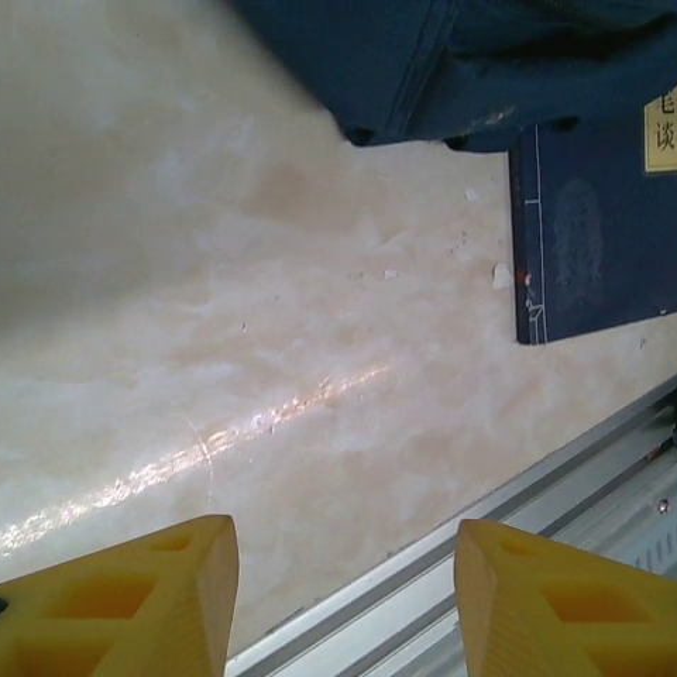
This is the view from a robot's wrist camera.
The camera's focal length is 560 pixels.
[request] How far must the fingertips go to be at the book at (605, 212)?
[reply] The book at (605, 212) is 9.7 inches away.
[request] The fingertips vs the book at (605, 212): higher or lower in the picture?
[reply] In the picture, the fingertips appear lower than the book at (605, 212).
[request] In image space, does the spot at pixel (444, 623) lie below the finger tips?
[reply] Yes.
